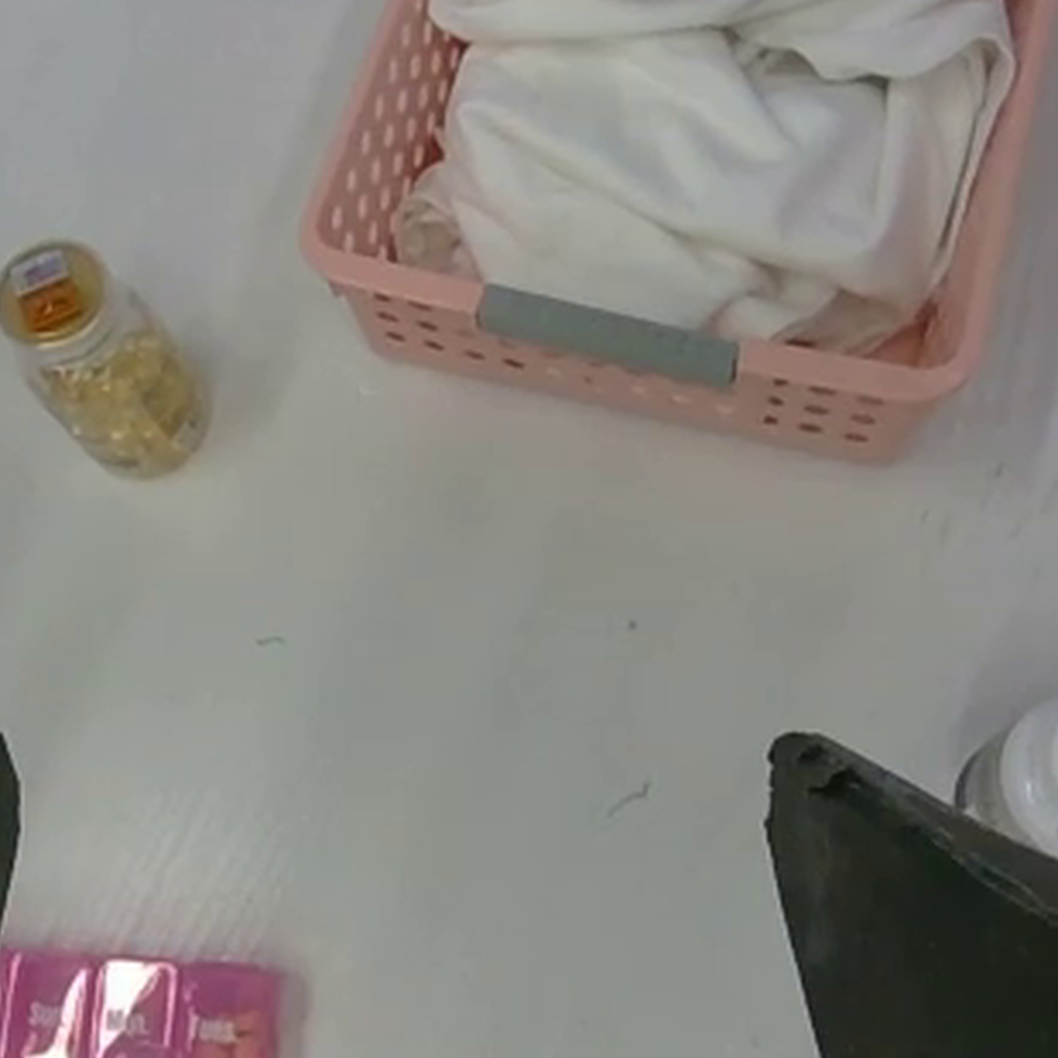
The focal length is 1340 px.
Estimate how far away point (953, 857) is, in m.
0.105
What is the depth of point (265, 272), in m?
0.519
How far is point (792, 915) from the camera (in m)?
0.143
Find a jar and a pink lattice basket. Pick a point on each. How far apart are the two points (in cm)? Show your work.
Jar: at (111, 374), depth ≈ 43.6 cm
Pink lattice basket: at (772, 392), depth ≈ 42.3 cm
Difference across the image ≈ 21.2 cm
Depth difference = 43.6 − 42.3 = 1.3 cm
Straight-line distance = √(difference across the image² + depth difference²) = √(21.2² + 1.3²) = 21.2 cm
